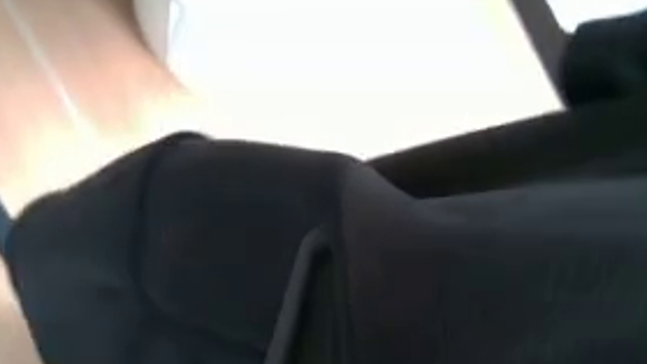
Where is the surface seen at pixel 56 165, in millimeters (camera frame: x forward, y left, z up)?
(1150, 402, 22)

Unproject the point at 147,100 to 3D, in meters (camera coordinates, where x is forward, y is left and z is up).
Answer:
(1.223, 0.280, 0.125)

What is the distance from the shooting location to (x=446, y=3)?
1.498m

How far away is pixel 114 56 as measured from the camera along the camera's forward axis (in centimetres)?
121.7

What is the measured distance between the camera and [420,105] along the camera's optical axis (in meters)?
1.425

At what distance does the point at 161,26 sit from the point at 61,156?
25.7 centimetres

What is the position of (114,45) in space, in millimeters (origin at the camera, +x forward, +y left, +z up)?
(1220, 328, 211)

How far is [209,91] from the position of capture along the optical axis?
4.041 ft

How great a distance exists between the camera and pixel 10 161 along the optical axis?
3.696ft

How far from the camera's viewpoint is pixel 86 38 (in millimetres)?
1206

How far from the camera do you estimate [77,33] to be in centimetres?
120.1

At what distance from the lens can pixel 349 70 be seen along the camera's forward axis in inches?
54.35

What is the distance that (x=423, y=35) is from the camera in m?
1.457
